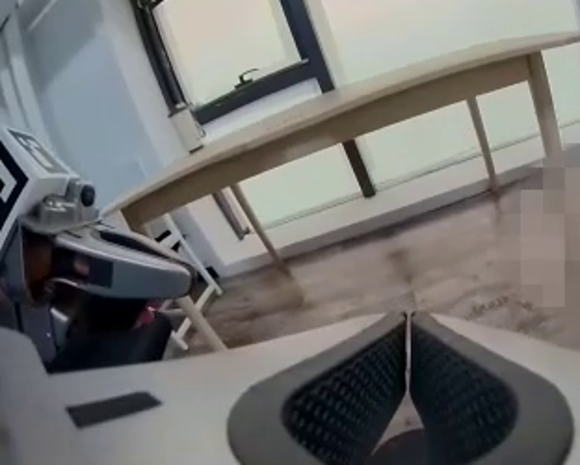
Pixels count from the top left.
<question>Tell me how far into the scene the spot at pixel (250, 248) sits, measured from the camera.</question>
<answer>185.2 cm.</answer>
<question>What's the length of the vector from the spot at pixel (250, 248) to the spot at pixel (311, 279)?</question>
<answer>57.8 cm.</answer>
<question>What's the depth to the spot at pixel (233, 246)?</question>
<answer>194.7 cm.</answer>
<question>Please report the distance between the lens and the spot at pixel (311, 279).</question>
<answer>140.5 cm.</answer>
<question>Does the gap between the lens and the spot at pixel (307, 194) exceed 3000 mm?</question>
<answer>Nope.</answer>
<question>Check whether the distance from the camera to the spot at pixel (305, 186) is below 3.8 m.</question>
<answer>Yep.</answer>
